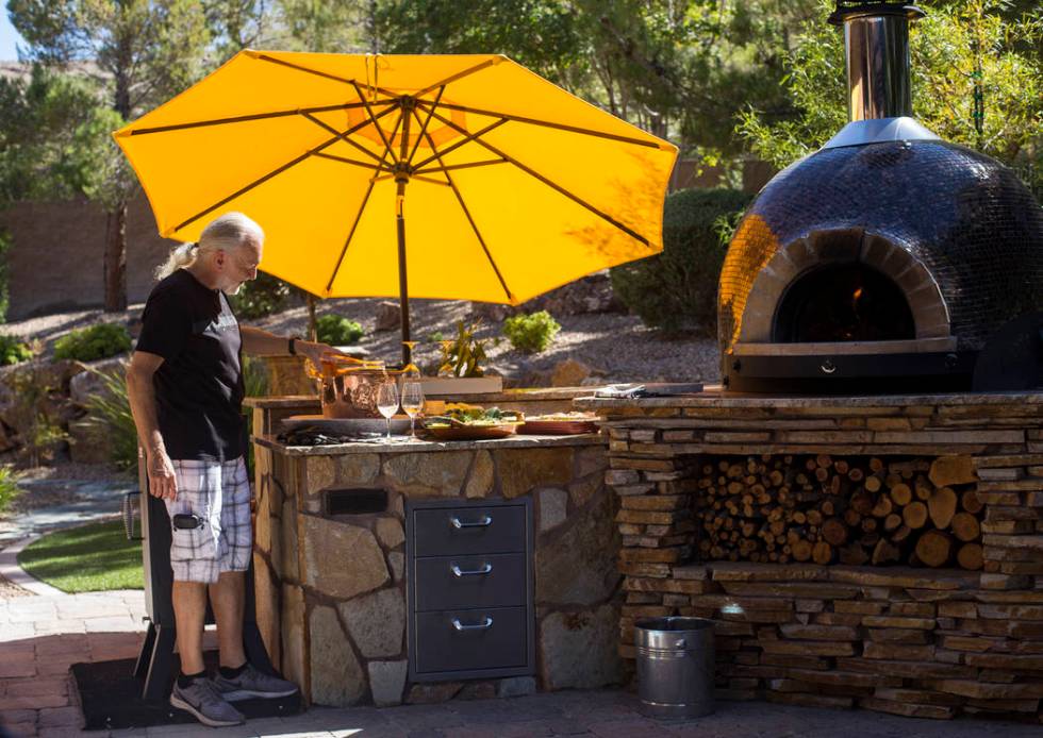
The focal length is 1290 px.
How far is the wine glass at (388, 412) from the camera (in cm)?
517.2
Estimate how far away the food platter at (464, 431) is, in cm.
524.6
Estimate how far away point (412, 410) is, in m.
5.293
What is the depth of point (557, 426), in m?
5.492
